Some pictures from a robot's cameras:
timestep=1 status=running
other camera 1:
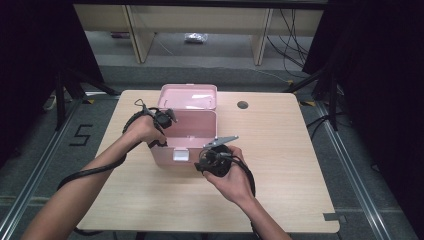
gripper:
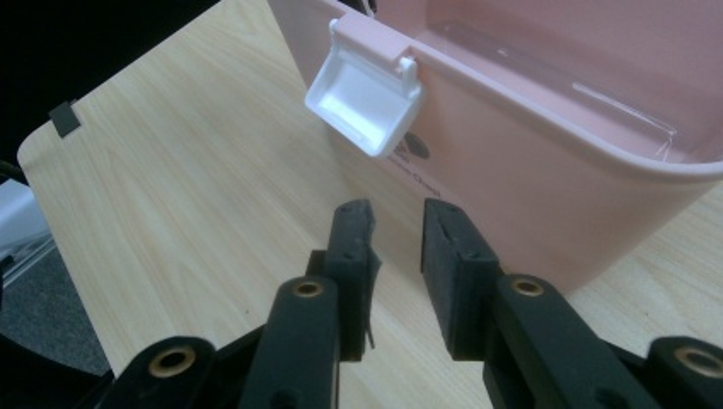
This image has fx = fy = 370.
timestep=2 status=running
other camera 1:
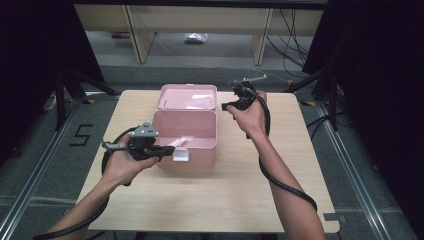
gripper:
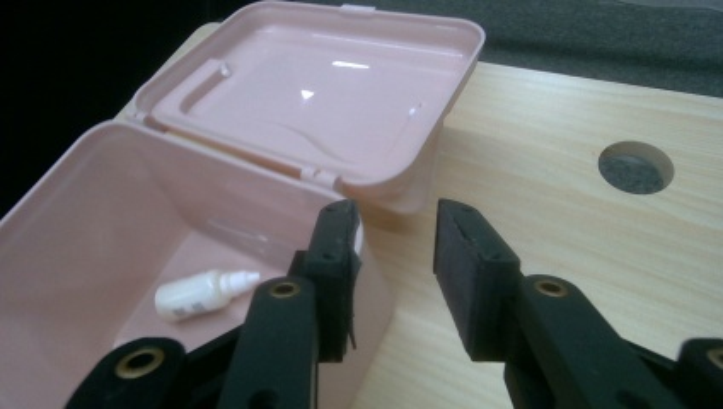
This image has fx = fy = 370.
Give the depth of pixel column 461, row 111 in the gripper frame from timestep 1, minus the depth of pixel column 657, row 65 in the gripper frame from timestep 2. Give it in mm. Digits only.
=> -942
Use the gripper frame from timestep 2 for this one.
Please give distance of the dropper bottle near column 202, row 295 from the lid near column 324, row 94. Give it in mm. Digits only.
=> 178
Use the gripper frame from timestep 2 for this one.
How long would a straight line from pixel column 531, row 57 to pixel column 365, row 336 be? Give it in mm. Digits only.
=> 1227
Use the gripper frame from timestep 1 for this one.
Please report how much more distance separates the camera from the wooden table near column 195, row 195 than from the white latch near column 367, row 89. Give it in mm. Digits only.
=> 137
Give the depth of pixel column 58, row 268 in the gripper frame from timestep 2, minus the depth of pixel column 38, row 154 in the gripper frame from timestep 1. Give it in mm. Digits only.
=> -75
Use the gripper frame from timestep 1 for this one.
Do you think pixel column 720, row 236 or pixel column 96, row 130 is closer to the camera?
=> pixel column 720, row 236
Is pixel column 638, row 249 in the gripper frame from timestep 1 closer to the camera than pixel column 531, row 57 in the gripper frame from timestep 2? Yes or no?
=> yes
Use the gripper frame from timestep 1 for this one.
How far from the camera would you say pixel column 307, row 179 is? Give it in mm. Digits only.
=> 265
